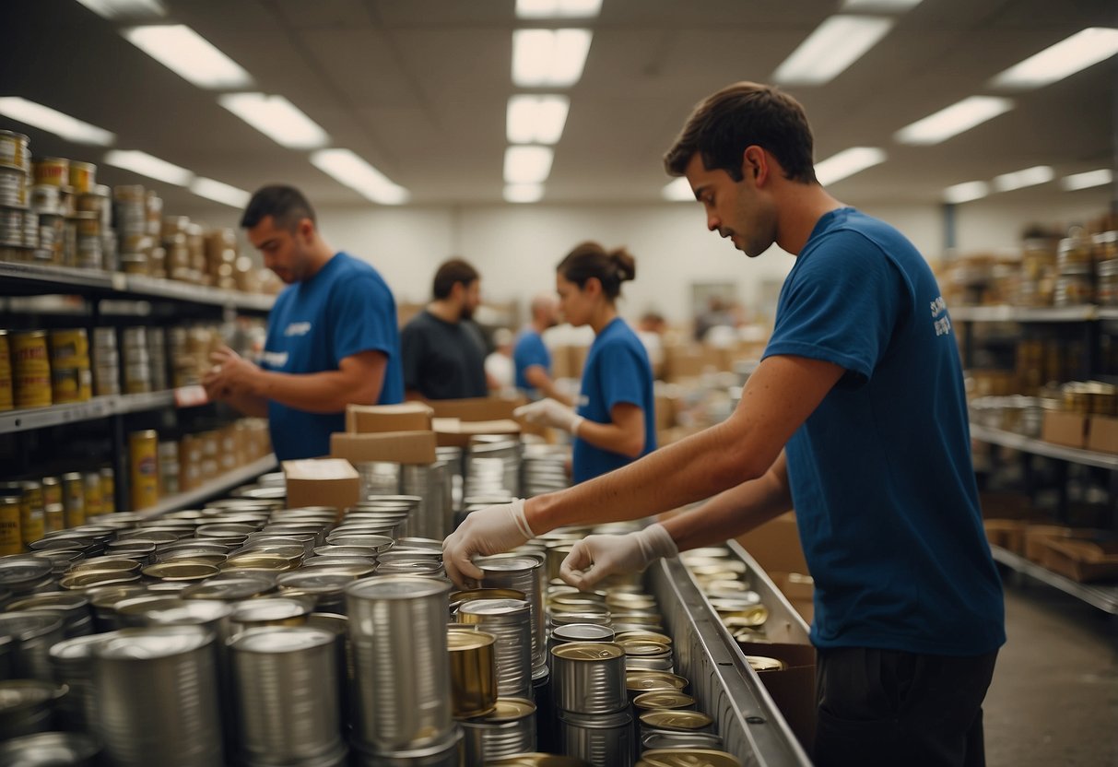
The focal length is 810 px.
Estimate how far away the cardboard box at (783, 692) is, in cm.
153.0
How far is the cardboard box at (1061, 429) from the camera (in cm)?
487.5
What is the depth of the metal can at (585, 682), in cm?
109.9
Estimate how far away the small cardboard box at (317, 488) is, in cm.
173.0
